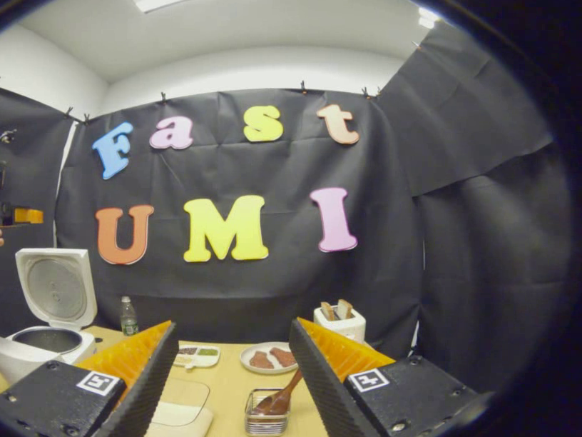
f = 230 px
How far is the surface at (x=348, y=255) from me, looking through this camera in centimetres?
97.7 centimetres.
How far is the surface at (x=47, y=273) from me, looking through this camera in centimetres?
30.5 centimetres.
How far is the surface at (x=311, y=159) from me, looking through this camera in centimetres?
109.5 centimetres.
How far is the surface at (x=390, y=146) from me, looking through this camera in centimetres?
117.8 centimetres.
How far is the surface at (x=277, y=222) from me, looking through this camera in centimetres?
98.9 centimetres.
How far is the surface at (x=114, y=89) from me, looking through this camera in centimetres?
140.6 centimetres.
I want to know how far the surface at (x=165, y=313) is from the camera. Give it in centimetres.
81.3 centimetres.
